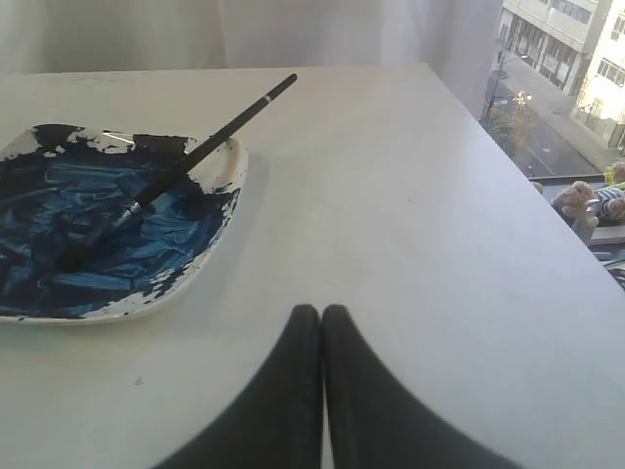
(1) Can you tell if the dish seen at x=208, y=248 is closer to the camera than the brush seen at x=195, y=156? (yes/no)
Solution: yes
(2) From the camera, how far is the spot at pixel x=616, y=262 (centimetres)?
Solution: It's about 132.7 centimetres away.
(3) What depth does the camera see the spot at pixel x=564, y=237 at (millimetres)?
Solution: 391 millimetres, roughly.
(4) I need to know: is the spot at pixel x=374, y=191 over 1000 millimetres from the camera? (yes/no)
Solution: no
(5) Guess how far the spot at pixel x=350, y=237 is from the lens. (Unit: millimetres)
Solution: The spot at pixel x=350, y=237 sits about 386 millimetres away.
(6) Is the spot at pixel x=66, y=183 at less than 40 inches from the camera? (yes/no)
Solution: yes
